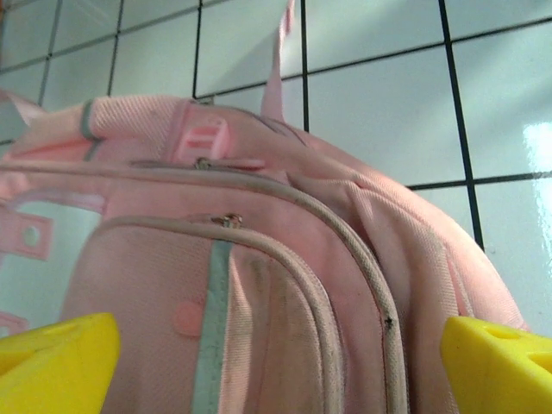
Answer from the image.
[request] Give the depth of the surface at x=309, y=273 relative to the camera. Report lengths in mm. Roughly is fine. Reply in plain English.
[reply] It's about 139 millimeters away.
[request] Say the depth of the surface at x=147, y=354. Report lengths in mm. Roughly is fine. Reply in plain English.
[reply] Roughly 151 millimeters from the viewpoint.
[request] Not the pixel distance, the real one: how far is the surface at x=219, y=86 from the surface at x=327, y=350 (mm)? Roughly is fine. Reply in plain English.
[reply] About 235 millimeters.
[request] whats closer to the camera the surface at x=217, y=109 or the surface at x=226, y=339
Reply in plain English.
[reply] Looks like the surface at x=226, y=339.
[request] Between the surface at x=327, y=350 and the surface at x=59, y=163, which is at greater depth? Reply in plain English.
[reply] The surface at x=59, y=163.
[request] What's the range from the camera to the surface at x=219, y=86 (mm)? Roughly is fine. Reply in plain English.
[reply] 289 millimeters.
